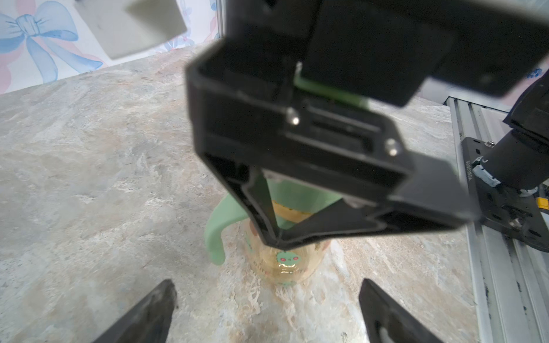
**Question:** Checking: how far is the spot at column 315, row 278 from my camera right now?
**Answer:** 0.179 meters

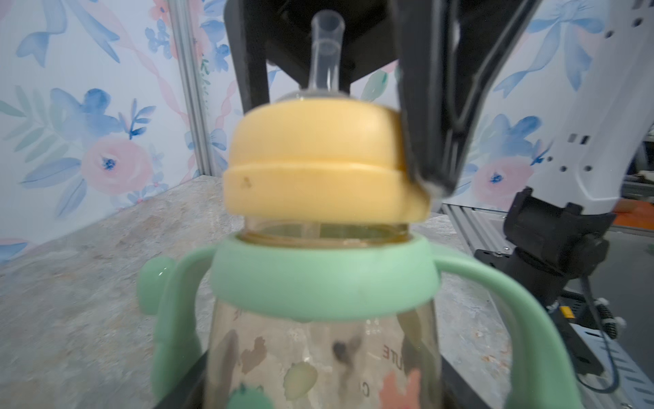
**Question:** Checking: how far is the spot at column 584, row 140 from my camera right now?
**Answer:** 0.235 meters

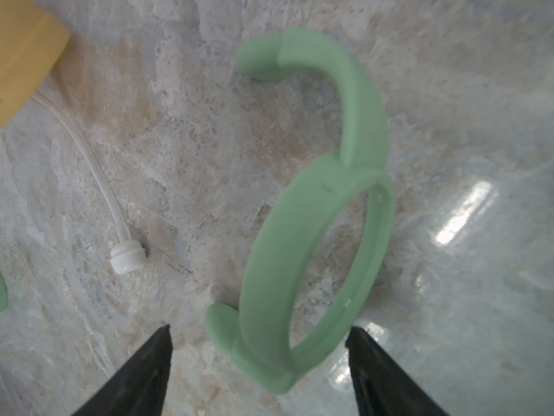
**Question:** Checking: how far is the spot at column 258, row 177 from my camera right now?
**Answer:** 0.112 meters

